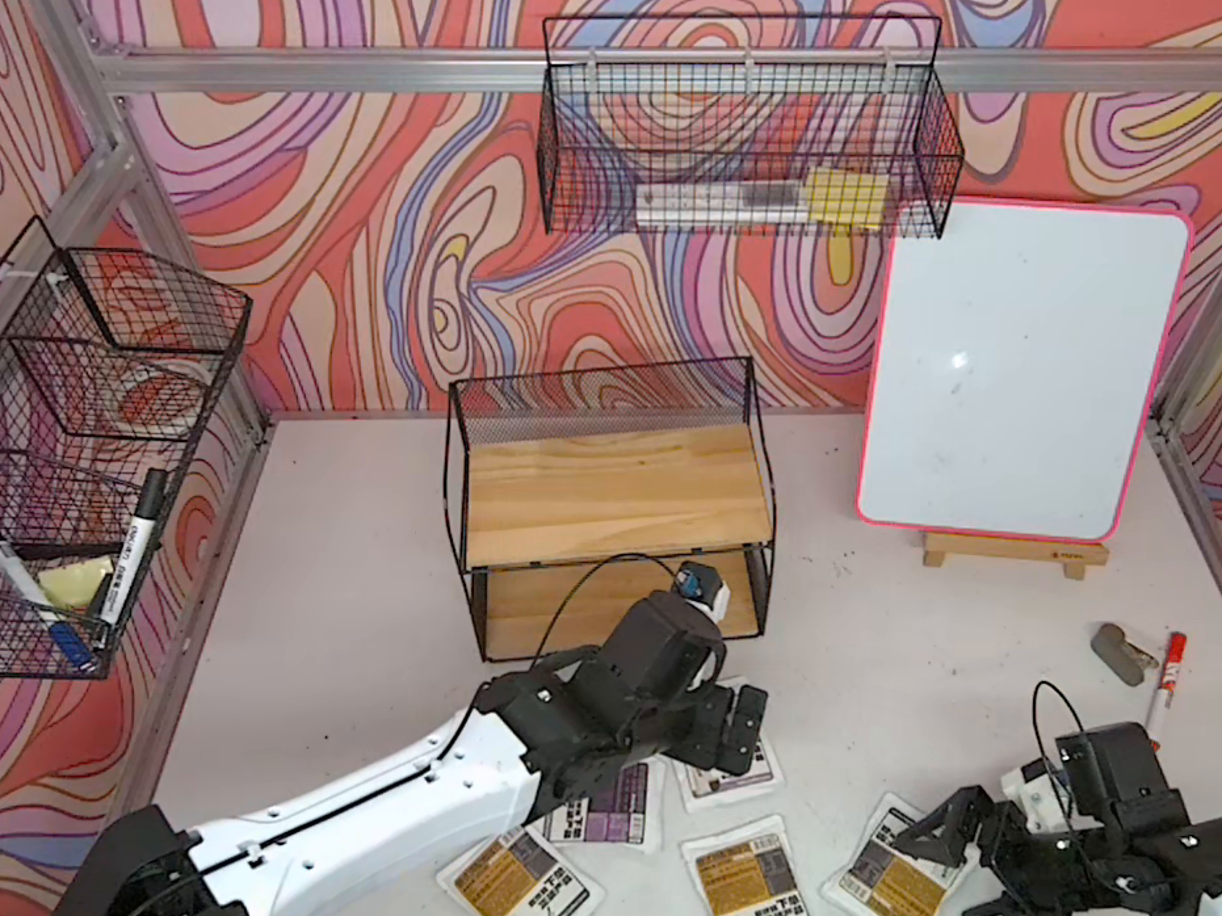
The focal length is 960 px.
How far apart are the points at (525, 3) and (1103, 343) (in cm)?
64.5
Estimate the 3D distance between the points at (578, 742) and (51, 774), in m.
0.593
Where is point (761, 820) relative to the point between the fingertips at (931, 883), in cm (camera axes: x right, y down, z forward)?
-13.7, -3.0, 7.2
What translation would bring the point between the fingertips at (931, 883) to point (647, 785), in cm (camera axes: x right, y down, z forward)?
-24.3, -5.9, 8.4
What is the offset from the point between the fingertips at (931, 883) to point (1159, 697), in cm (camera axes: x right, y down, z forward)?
27.1, -12.9, 15.0
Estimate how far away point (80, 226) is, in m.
0.863
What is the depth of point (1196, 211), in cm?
105.4
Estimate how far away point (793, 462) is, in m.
1.184
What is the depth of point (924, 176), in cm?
92.0
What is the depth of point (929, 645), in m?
1.012
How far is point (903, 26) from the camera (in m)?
0.914
